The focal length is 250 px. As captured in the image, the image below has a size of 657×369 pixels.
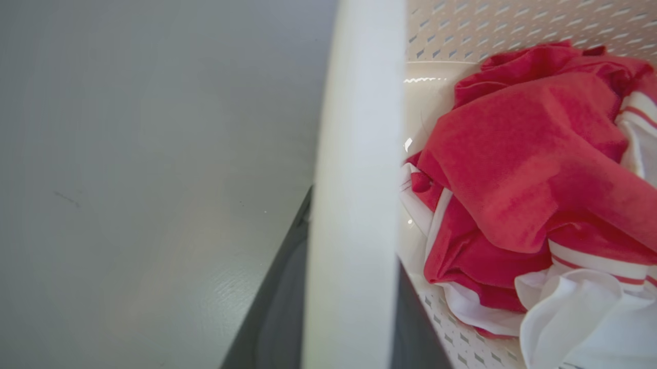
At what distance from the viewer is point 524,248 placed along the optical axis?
14.4 cm

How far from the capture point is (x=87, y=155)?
0.618 ft
